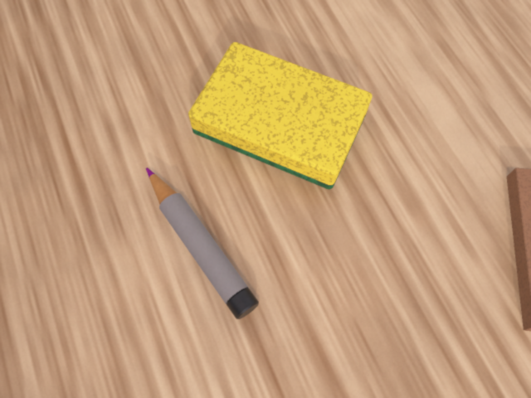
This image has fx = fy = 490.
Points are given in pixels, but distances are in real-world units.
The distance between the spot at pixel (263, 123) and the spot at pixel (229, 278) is 10.4cm.
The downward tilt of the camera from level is 67 deg.
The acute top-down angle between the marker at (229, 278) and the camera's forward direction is 37 deg.
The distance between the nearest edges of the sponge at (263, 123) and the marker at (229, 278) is 4.2cm.
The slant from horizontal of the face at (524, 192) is 0 deg.
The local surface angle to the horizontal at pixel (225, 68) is 0 deg.
